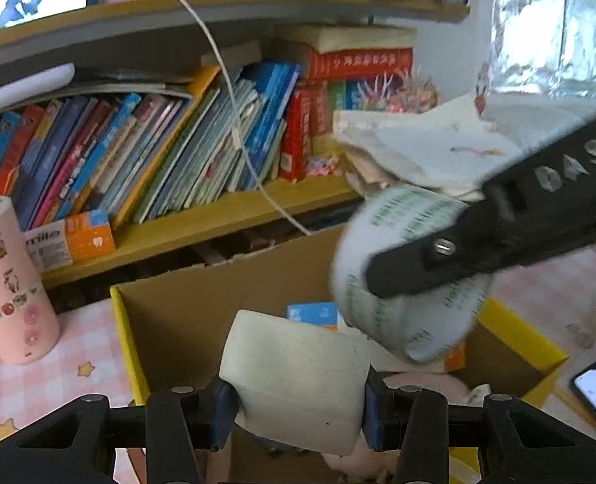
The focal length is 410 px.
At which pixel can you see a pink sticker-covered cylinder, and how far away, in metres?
(3, 282), 0.319 metres

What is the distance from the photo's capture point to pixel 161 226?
1.724 ft

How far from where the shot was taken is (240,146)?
56.7 centimetres

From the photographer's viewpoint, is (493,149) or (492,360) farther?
(493,149)

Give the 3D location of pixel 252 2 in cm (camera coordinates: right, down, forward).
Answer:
(-5.3, -27.9, 42.1)

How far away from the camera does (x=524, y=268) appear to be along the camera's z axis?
50.0cm

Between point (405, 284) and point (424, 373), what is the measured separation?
0.415ft

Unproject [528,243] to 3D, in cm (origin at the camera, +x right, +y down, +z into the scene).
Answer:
(6.4, -0.1, 10.2)

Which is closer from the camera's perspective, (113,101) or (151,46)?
(113,101)

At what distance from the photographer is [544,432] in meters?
0.071

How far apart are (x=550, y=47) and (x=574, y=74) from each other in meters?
0.267

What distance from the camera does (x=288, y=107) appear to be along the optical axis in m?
0.589

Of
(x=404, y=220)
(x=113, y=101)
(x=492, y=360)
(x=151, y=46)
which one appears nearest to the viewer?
(x=404, y=220)

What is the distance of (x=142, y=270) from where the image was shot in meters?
0.514

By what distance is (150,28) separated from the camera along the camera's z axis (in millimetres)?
466

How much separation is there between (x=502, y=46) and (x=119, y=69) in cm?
109.9

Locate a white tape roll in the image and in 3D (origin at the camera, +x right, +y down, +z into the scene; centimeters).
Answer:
(415, 326), at (5.0, 3.5, 16.8)

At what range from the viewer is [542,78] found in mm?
1209

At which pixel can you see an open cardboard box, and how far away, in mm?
(166, 309), 309 mm

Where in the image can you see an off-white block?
[298, 376]

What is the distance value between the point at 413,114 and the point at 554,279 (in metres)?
0.334
